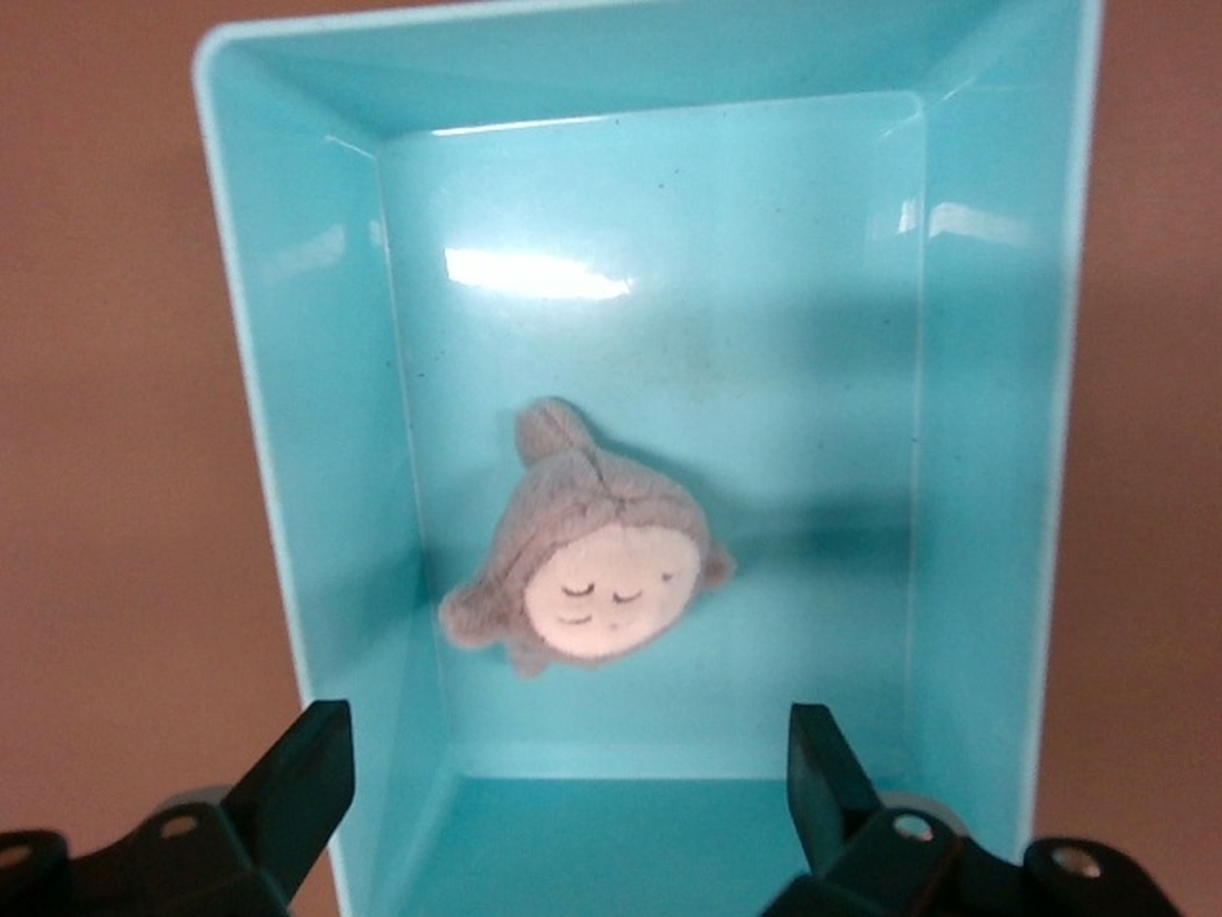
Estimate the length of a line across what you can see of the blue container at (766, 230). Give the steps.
Real size: about 24.2 cm
Edge pixels: (260, 458), (1060, 458)
Size in pixels = 1060 - 260 = 800 px
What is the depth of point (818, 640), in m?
0.337
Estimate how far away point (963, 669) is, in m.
0.281
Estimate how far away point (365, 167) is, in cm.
29.6
